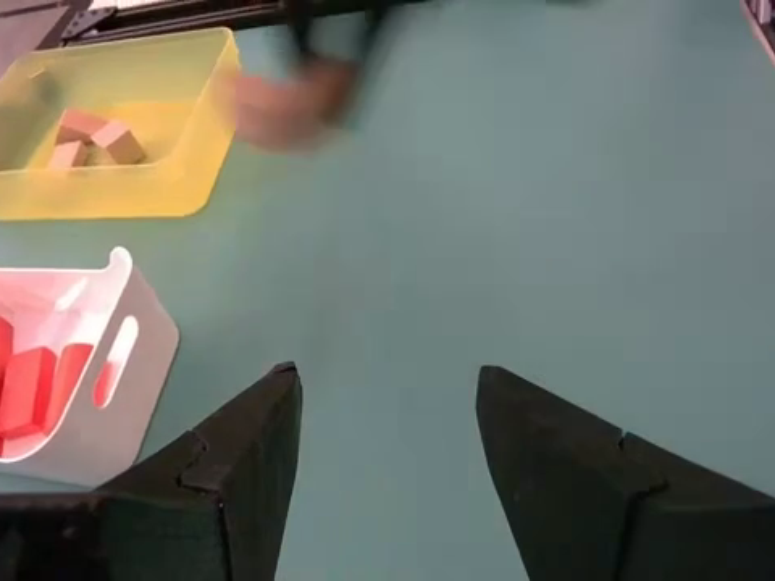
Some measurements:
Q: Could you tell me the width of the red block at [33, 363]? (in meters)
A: Roughly 0.032 m.
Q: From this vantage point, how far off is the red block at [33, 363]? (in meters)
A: Roughly 0.378 m.
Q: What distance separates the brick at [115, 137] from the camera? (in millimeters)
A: Roughly 493 mm.
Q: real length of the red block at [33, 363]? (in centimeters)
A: Roughly 6.3 cm.
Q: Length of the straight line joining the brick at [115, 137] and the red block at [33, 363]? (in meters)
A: Roughly 0.230 m.
